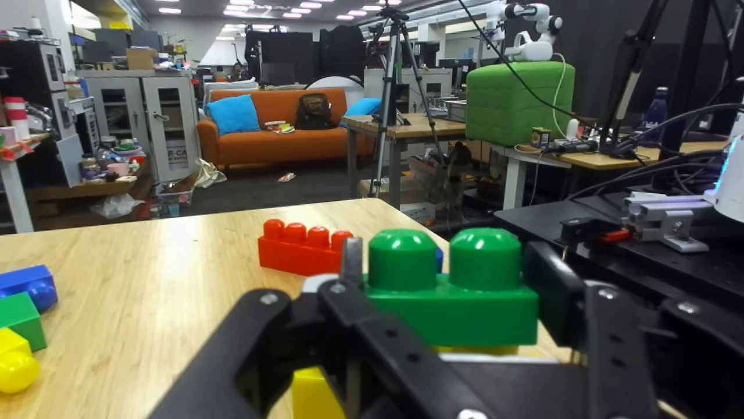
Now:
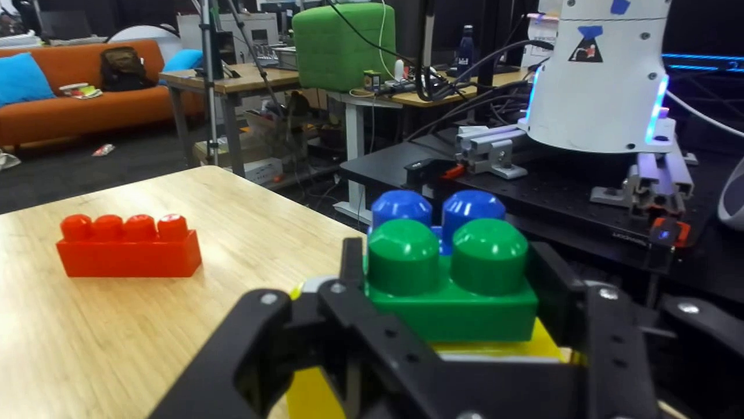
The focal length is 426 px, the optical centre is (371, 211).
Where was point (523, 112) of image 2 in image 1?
[714, 183]
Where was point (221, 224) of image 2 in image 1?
hidden
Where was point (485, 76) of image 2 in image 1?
[670, 140]
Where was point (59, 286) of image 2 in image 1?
[253, 271]
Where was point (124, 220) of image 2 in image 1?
[308, 229]
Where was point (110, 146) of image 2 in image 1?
[292, 175]
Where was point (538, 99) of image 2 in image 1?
[732, 171]
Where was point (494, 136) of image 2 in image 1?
[671, 204]
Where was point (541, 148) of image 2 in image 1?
[729, 224]
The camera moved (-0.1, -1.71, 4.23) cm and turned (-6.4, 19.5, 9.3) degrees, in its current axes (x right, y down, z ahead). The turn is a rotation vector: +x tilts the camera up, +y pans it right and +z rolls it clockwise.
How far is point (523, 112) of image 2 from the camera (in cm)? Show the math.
In image 1: (714, 183)
Lens distortion: small
Corrected for the turn = (714, 183) rotated by (6.4, -19.5, -9.3) degrees = (514, 108)
Disparity in x = 514 - 523 = -9 px, too small to triangulate
Estimated depth: about 86.6 cm
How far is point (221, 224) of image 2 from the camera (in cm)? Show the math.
In image 1: hidden, so can't triangulate
Estimated depth: about 54.0 cm
